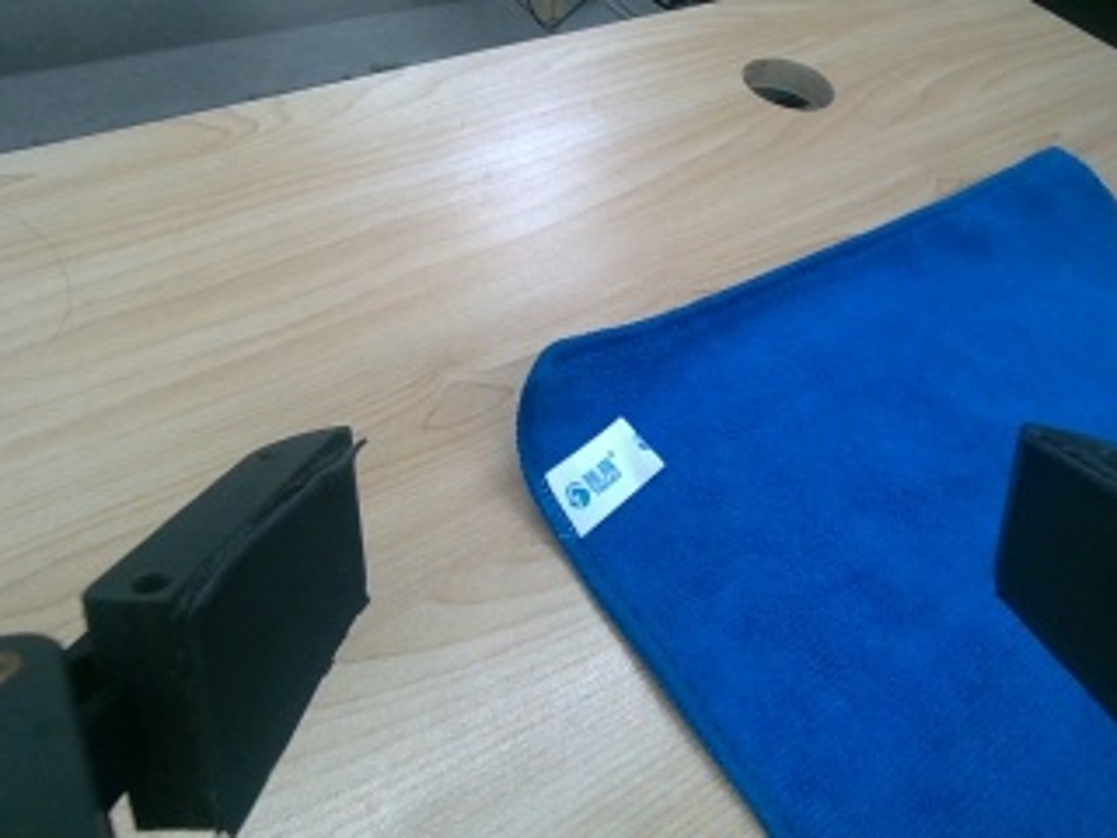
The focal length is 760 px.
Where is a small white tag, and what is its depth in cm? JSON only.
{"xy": [605, 473], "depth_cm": 23.0}
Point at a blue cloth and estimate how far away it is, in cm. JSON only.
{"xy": [829, 392], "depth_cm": 26.2}
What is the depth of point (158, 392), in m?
0.227
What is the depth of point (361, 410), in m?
0.233
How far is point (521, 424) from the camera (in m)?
0.231
